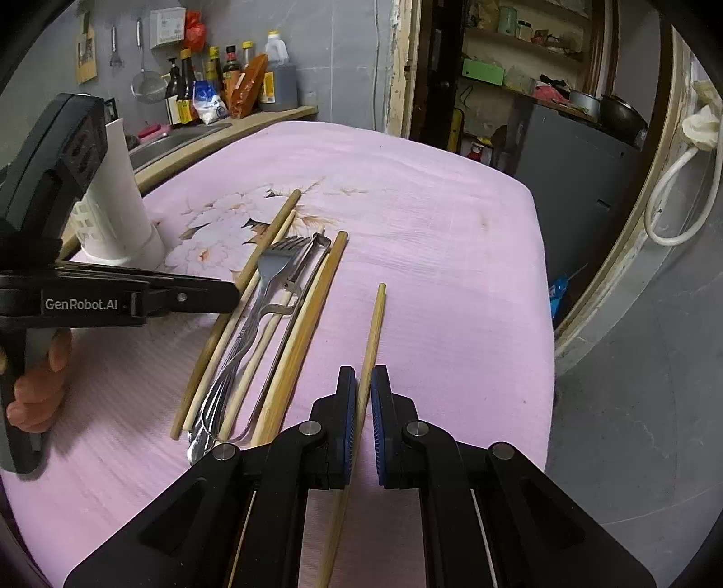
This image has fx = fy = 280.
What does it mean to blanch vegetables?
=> Boil briefly, then cool quickly.
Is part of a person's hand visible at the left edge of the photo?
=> Yes, some fingers are.
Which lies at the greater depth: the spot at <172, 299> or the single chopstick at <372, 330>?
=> The single chopstick at <372, 330>
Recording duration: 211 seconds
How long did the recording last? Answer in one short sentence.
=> The recording lasted 211 seconds.
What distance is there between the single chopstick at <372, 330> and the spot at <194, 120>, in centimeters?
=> 85.6 cm
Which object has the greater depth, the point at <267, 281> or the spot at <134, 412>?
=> The point at <267, 281>
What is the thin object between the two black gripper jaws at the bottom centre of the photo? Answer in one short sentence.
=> It is a chopstick.
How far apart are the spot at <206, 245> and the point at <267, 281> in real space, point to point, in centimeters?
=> 8.0 cm
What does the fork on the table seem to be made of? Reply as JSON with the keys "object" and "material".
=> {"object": "fork", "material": "metal"}
